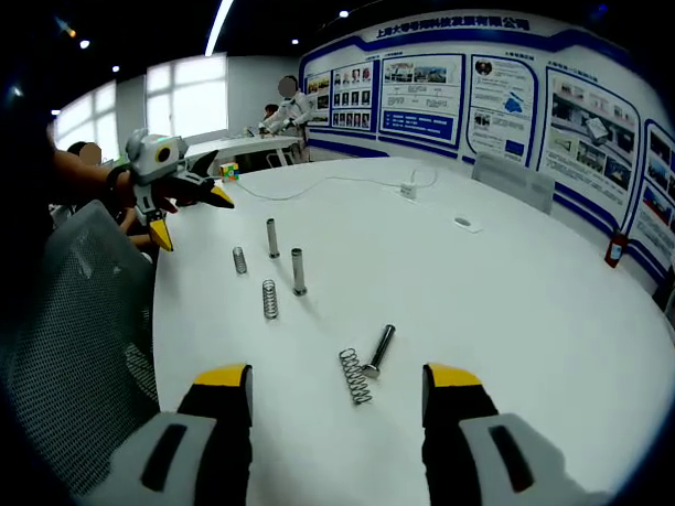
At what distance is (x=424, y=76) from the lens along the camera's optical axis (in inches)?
71.81

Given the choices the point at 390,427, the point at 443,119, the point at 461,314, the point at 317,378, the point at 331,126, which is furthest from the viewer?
the point at 331,126

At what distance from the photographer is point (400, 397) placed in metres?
0.16

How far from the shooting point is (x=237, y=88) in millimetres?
3270

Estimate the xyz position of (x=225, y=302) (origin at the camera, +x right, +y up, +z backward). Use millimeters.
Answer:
(-133, -59, -250)

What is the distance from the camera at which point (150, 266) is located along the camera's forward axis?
29.3cm

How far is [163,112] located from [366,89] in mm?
3496

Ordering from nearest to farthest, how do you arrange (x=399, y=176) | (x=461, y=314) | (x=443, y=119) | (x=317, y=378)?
(x=317, y=378) → (x=461, y=314) → (x=399, y=176) → (x=443, y=119)

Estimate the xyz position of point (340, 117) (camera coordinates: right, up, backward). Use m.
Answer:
(0.042, 2.167, -3.269)

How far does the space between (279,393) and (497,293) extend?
0.30 m

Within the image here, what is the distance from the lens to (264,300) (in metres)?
0.26

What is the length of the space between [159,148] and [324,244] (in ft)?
0.95

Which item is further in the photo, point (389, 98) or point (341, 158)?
point (341, 158)

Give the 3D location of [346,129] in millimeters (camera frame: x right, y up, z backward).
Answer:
(144, 1920, -3257)

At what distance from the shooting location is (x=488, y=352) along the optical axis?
0.19m

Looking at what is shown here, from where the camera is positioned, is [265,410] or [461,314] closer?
[265,410]

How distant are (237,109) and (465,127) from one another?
3.89 m

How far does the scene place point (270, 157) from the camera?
228.6cm

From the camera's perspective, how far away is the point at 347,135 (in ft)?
10.77

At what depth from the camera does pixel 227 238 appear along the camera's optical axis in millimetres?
379

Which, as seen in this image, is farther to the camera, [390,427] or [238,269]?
[238,269]

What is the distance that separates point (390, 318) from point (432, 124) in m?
2.48

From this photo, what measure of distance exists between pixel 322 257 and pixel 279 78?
4.92m
